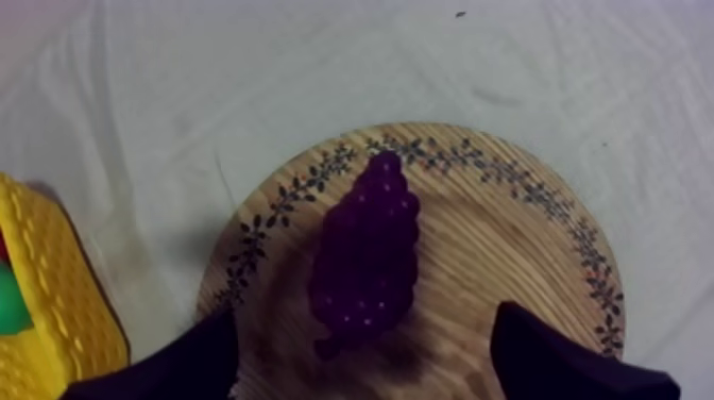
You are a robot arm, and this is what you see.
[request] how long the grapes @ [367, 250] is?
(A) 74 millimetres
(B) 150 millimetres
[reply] B
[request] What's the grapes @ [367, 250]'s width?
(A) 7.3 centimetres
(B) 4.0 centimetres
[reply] A
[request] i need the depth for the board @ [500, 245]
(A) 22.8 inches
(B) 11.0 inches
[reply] B
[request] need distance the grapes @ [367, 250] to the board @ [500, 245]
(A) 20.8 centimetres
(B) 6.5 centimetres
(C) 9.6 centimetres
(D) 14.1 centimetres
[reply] C
